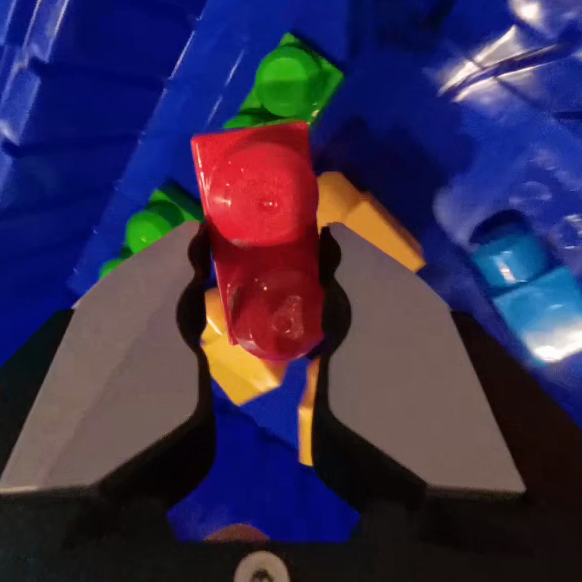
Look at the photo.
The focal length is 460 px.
From where the picture was taken, pixel (408, 112) is about 8.4 inches away.
Of pixel (187, 372) and pixel (428, 77), the more remote from the camera is pixel (428, 77).
Between pixel (173, 156) and pixel (548, 75), the object deeper in the scene is pixel (173, 156).
The distance from pixel (173, 156) to pixel (79, 76) is 3.0 inches.
In camera coordinates, pixel (234, 283) has a depth of 4.8 inches.
